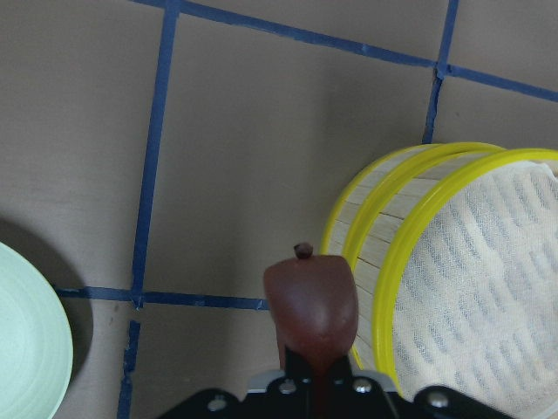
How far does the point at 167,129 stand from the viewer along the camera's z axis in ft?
1.088

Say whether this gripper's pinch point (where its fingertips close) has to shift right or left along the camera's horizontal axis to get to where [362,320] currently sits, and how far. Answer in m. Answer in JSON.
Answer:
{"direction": "right", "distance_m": 0.044}

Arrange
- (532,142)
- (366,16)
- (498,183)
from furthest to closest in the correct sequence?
(532,142) → (366,16) → (498,183)

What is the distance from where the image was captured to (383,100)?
36.9 centimetres

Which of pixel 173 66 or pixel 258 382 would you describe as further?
pixel 173 66

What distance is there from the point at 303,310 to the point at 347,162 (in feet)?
0.799

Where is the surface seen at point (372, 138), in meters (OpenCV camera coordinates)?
(0.084, -0.067, 0.371)

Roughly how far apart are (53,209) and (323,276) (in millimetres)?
259

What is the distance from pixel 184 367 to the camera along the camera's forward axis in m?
0.358

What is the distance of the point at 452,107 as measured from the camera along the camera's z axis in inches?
15.16

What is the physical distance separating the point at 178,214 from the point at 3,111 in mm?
151

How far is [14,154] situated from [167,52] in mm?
142

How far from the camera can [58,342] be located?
31.5 centimetres

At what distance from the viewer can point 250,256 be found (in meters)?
0.359

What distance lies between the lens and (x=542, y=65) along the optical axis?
15.81 inches

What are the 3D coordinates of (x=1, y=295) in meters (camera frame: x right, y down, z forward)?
(-0.214, 0.064, 0.307)

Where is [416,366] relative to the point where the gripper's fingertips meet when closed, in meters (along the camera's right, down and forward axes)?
(0.088, 0.058, 0.141)

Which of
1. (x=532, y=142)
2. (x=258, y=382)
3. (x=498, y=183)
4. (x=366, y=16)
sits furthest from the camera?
(x=532, y=142)

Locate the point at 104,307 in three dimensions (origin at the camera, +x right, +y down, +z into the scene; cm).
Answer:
(-14.8, 8.0, 33.7)

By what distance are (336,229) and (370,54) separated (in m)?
0.159

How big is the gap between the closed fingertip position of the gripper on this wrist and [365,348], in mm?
137

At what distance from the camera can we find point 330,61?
1.162 feet

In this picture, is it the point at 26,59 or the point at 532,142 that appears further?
the point at 532,142

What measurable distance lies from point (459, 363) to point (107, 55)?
36.4 centimetres

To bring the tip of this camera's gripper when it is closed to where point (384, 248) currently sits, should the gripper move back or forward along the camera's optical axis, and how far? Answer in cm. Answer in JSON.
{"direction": "forward", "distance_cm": 10.8}

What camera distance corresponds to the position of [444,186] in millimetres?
253

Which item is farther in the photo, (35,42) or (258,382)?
(35,42)
